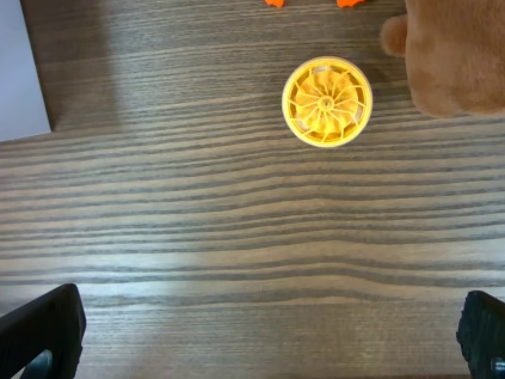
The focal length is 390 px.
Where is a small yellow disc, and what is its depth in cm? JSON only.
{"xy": [327, 90], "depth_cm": 21.9}
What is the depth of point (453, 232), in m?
0.250
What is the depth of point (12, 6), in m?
0.242
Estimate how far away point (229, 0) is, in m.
0.239
